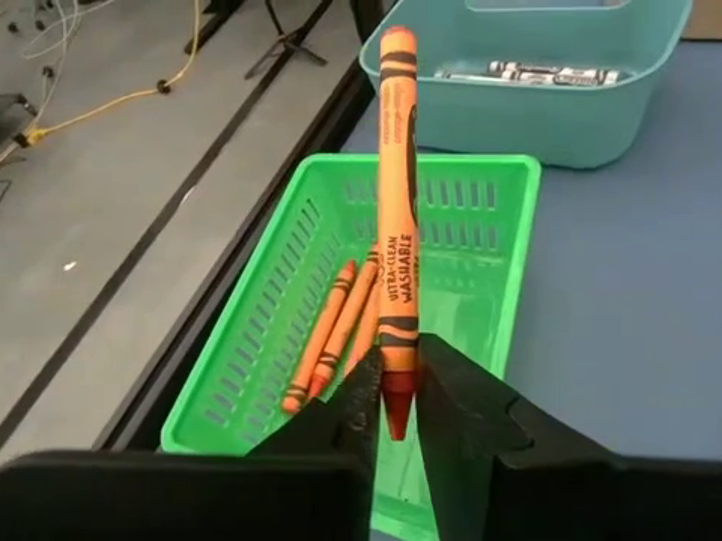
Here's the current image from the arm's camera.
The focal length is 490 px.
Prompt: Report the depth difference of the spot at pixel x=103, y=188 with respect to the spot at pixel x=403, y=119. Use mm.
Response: The spot at pixel x=103, y=188 is 1827 mm farther back.

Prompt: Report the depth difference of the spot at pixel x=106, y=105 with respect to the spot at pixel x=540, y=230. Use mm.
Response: The spot at pixel x=106, y=105 is 2112 mm farther back.

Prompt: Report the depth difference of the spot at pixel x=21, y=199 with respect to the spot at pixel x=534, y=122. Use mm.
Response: The spot at pixel x=21, y=199 is 1829 mm farther back.

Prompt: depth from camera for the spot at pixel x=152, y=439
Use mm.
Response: The spot at pixel x=152, y=439 sits about 231 mm away.

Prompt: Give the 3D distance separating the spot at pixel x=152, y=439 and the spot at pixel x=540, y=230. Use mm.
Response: Straight line: 219 mm.

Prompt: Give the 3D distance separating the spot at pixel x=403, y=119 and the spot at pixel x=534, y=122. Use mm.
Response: I get 168 mm.

